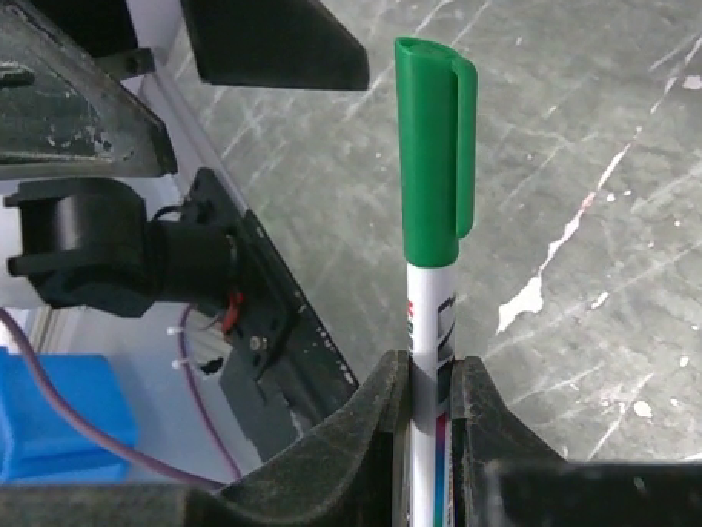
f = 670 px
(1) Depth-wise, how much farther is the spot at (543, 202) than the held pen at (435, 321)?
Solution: Around 19.0 cm
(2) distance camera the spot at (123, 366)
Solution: Around 73.2 cm
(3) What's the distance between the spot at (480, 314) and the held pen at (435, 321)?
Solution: Around 22.5 cm
